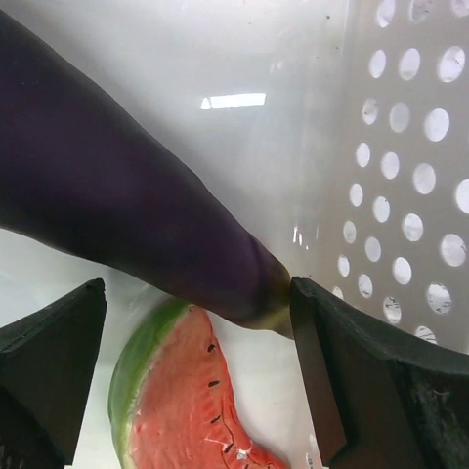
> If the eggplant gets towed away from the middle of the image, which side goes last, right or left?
Right
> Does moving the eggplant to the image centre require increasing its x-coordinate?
Yes
